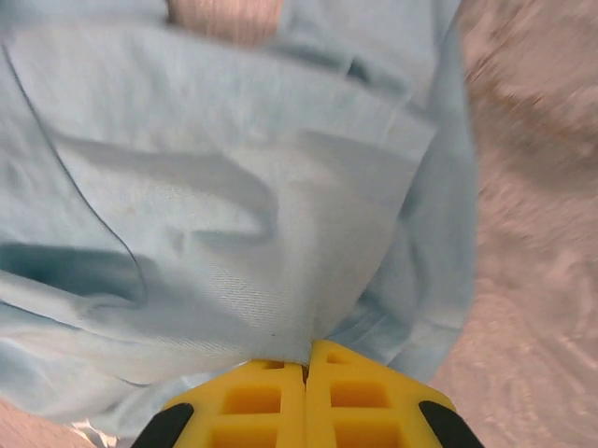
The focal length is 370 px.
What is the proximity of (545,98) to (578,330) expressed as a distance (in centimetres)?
11.8

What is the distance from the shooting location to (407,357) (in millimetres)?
173

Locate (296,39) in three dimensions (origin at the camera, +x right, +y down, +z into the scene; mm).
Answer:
(-2, -91, 179)

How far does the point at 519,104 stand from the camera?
18.5 cm

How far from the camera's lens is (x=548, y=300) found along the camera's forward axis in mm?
181

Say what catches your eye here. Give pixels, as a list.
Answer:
- shirt (234, 216)

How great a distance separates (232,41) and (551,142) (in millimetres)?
178

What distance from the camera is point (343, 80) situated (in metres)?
0.151

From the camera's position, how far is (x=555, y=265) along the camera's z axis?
18.1 centimetres

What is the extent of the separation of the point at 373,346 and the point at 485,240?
0.277ft

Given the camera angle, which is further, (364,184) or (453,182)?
(453,182)

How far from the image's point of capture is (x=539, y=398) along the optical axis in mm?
180

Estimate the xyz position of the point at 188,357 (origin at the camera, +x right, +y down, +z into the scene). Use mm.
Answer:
(-29, 35, 96)

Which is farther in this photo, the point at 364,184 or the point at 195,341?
the point at 364,184

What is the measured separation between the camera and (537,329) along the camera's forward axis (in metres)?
0.181

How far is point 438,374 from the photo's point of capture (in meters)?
0.186

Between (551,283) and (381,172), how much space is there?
10.9 centimetres

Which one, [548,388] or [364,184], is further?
[548,388]
